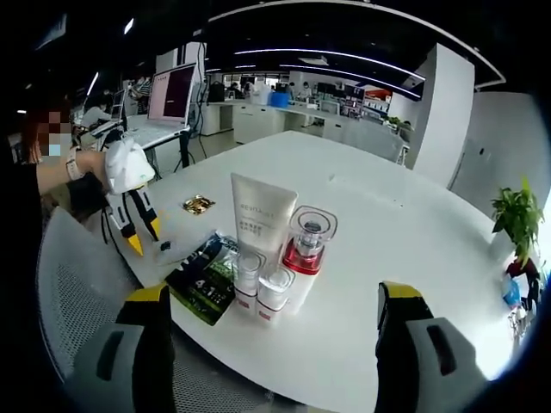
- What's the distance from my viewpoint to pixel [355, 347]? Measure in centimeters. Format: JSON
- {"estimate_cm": 17.8}
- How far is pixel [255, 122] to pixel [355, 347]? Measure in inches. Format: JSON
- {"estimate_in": 119.4}
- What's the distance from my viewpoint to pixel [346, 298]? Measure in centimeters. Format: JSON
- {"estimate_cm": 24.8}
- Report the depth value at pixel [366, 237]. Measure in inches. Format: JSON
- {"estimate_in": 14.4}
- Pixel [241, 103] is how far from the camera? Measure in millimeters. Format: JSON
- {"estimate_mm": 2698}
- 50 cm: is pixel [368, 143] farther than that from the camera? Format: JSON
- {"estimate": true}
